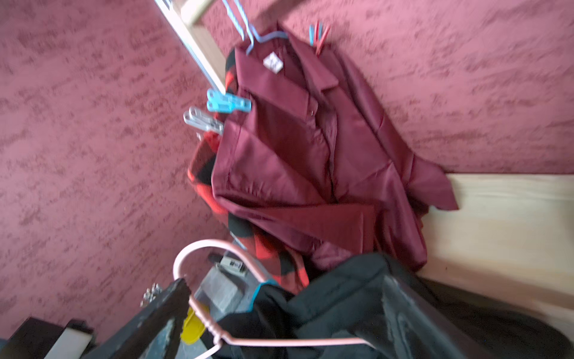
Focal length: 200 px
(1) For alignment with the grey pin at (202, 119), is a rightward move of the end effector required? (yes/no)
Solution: no
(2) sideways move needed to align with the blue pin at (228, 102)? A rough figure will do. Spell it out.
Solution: left by seven centimetres
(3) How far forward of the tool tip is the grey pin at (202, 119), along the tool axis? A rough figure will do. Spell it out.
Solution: twenty centimetres
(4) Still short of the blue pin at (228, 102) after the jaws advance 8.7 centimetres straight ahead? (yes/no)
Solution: yes
